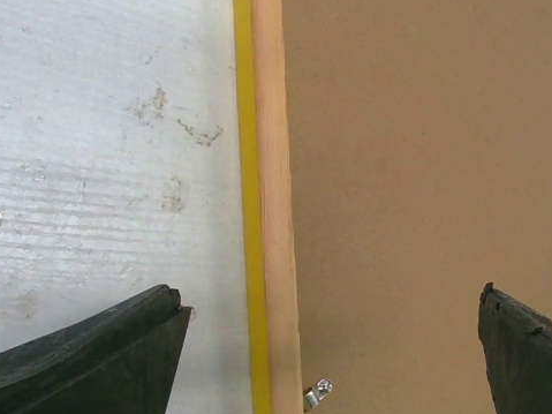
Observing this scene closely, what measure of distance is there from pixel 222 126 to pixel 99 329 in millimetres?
135

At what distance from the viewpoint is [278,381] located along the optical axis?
0.690ft

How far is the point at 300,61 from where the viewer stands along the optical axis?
23.8 centimetres

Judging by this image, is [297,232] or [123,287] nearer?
[123,287]

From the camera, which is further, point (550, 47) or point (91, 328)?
point (550, 47)

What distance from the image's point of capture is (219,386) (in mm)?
212

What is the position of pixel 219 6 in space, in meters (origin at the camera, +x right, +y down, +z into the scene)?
(-0.024, -0.089, 0.234)

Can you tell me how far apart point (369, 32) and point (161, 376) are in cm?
19.8

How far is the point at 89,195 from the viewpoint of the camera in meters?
0.202

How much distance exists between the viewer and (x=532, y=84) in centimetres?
30.7

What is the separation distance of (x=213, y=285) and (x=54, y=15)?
120mm

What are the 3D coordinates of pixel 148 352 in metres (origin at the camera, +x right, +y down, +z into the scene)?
(-0.031, 0.036, 0.125)

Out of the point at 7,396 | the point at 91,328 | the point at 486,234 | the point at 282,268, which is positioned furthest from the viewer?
the point at 486,234

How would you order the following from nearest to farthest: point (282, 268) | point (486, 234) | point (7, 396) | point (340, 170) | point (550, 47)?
1. point (7, 396)
2. point (282, 268)
3. point (340, 170)
4. point (486, 234)
5. point (550, 47)

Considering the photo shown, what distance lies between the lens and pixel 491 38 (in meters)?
0.295

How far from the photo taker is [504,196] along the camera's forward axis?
0.285m

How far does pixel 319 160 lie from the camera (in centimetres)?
23.7

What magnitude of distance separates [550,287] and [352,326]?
0.150 m

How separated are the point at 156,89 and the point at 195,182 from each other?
4.1cm

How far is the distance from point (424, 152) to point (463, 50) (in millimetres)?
72

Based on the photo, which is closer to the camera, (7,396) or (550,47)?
(7,396)

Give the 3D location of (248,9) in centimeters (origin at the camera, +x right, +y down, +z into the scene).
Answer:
(-1.1, -8.9, 23.6)

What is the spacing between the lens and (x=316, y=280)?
22.9 cm
